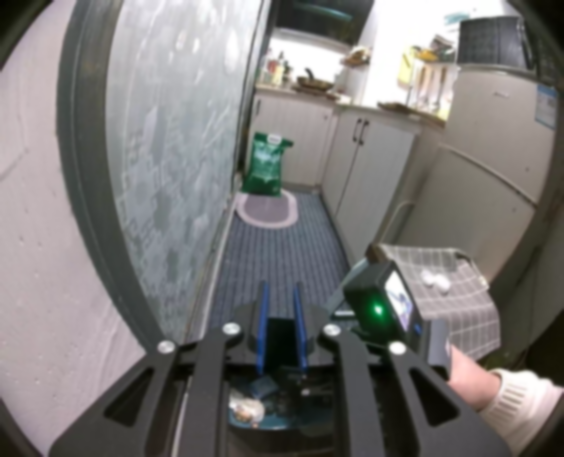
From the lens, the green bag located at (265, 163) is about 1.382 m away.
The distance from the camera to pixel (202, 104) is 0.367 m.
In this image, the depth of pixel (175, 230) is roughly 0.367 m.
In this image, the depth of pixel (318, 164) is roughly 1.518 m.
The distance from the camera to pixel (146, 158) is 0.215 m.
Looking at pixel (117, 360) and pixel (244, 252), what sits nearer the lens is pixel (117, 360).
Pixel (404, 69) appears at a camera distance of 1.038 m.
